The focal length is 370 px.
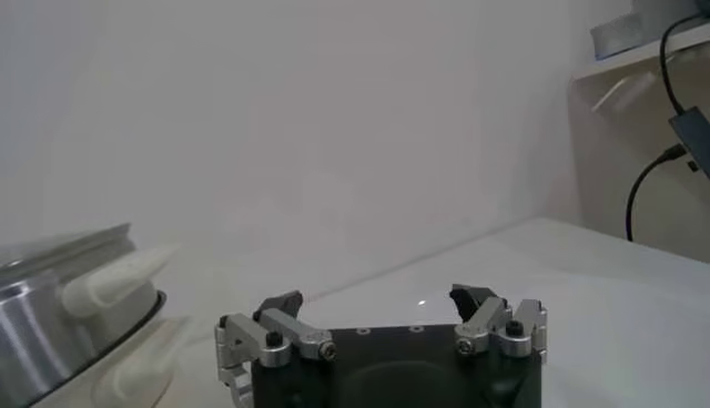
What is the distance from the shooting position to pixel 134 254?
277 mm

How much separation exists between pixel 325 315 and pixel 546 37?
54.0 cm

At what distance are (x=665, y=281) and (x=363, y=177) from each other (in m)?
0.39

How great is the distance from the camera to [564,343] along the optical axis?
0.29 metres

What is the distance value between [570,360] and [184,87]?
576 mm

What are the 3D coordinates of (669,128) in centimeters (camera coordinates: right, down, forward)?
(46.4, -12.3, 53.8)

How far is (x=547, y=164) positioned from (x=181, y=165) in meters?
0.59

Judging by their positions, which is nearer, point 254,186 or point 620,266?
point 620,266

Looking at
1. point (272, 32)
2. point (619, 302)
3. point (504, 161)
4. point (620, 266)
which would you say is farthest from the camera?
point (504, 161)

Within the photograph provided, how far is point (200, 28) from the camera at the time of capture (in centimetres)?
52.2

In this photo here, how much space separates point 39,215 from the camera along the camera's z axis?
0.55 meters

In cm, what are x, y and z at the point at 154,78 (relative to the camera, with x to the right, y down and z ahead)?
(-29.8, -19.4, 53.1)

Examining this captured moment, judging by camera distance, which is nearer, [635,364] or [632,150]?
[635,364]

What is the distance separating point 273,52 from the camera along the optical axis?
21.08 inches

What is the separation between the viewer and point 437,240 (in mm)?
620

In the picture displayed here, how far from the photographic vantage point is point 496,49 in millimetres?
556

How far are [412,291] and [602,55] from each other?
440 mm

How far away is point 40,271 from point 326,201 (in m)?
0.40

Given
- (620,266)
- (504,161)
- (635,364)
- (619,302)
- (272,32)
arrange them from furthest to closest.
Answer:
(504,161)
(272,32)
(620,266)
(619,302)
(635,364)

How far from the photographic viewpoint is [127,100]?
0.53 metres

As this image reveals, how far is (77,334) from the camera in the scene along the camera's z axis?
22.7cm

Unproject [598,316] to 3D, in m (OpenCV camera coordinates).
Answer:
(0.202, 0.089, 0.304)

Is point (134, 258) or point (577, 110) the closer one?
point (134, 258)
